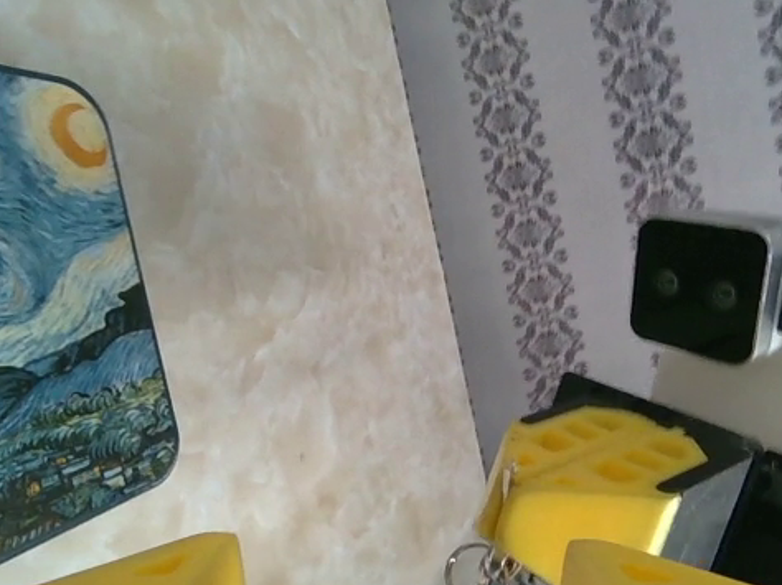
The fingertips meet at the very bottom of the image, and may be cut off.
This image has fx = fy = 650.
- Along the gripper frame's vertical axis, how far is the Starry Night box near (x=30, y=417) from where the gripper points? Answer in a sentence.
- For the arm to point straight at the Starry Night box near (x=30, y=417), its up/down shift in the gripper's own frame is 2.3 cm down.
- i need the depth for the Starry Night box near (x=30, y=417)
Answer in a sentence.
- Relative to the camera, the Starry Night box near (x=30, y=417) sits at a depth of 17.1 cm.
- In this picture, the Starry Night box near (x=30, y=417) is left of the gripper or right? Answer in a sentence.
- From the hand's current position, the Starry Night box near (x=30, y=417) is to the left.
